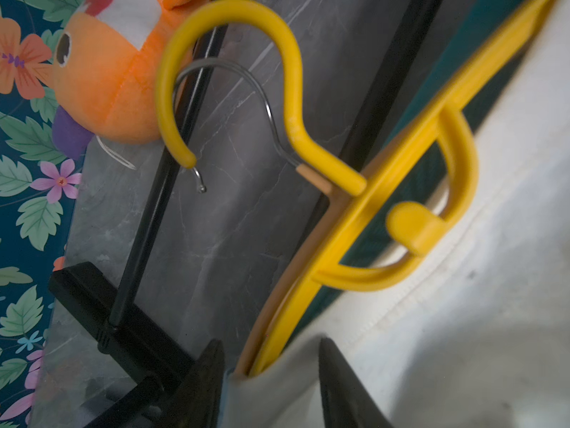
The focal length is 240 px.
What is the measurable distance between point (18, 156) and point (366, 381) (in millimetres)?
423

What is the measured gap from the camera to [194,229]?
9.96 inches

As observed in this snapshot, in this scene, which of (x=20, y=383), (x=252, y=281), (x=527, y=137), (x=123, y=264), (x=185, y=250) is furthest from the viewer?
(x=20, y=383)

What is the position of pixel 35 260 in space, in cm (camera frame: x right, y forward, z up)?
(-35.9, 32.6, -6.3)

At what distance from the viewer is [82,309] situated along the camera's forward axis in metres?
0.27

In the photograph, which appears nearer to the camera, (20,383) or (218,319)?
(218,319)

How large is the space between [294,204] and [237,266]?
8.3 cm

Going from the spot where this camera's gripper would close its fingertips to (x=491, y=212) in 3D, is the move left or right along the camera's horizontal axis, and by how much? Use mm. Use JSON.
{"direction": "right", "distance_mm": 67}

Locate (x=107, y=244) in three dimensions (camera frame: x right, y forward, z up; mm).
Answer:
(-235, 305, -37)

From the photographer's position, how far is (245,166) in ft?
0.76

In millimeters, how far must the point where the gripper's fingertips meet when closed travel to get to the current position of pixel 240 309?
152

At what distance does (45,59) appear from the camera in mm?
273

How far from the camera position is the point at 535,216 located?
8.0 centimetres

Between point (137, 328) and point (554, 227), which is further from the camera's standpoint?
point (137, 328)

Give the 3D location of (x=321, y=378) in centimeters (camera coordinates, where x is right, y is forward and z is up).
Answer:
(1.3, 8.4, -5.4)

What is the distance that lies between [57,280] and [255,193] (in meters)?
0.28

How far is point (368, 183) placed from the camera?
0.08m

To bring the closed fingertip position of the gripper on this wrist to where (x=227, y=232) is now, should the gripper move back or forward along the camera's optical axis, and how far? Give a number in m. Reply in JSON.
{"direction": "forward", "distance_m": 0.145}

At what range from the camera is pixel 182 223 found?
258 mm

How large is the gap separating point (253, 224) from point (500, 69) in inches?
7.51

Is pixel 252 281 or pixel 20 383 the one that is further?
pixel 20 383

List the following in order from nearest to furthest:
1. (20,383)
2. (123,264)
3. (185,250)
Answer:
(185,250) → (123,264) → (20,383)

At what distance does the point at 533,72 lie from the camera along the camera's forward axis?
6.7cm

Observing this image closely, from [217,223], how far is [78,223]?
0.785ft

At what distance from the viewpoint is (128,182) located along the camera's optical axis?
289mm

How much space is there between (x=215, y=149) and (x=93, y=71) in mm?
107

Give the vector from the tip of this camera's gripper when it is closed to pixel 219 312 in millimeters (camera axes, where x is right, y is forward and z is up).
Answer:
(-64, 149, -44)
